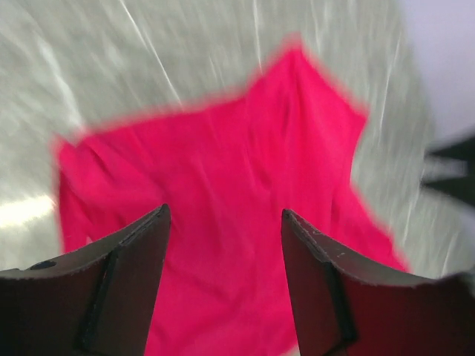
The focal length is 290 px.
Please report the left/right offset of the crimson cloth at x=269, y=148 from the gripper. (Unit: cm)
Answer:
4.6 centimetres right
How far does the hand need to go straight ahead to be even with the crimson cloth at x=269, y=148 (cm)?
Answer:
About 18.6 centimetres
